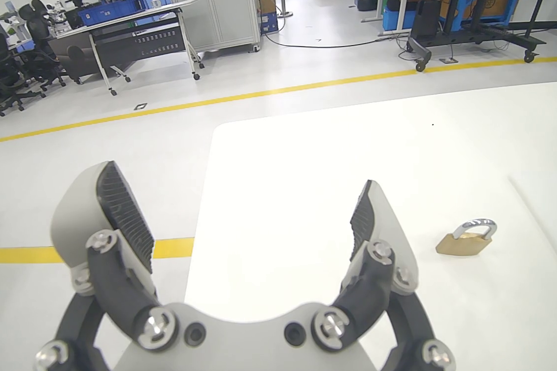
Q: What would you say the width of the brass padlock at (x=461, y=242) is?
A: Around 61 mm.
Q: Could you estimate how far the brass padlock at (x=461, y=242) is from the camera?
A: Around 255 mm.
